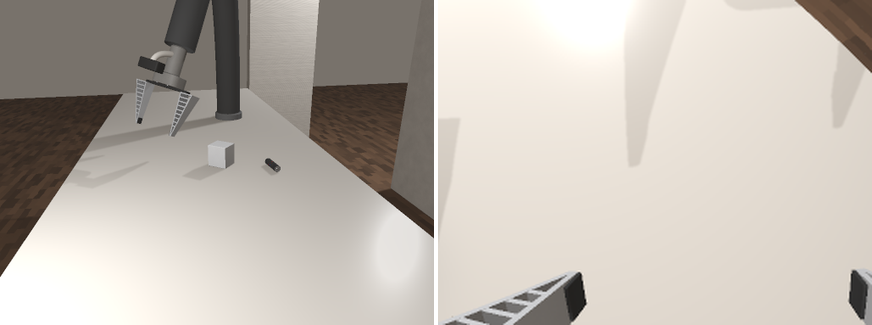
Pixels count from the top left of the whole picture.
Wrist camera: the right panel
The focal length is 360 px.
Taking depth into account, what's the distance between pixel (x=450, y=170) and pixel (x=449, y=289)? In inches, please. I'd say 2.9 in.
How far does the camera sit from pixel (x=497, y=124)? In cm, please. Its depth is about 21.6 cm.
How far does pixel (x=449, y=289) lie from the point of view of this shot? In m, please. The camera is 0.190 m from pixel (x=449, y=289).
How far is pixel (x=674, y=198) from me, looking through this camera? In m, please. 0.198 m, roughly.
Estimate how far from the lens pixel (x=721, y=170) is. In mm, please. Approximately 201 mm.
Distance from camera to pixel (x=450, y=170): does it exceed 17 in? no
